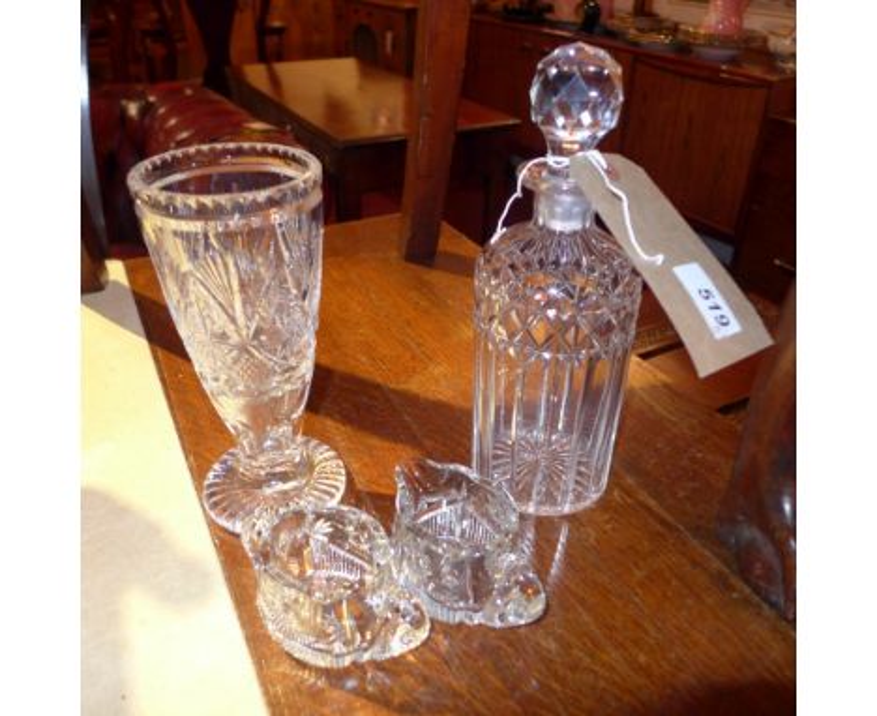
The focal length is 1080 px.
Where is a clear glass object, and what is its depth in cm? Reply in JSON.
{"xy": [555, 310], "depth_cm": 61.1}
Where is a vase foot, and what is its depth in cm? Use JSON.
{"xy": [274, 484], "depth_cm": 65.1}
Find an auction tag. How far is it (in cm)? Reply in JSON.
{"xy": [677, 265], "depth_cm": 51.0}
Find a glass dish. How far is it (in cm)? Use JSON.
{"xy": [330, 585], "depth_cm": 53.6}
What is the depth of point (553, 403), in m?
0.664
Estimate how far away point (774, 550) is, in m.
0.550
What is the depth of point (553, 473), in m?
0.655
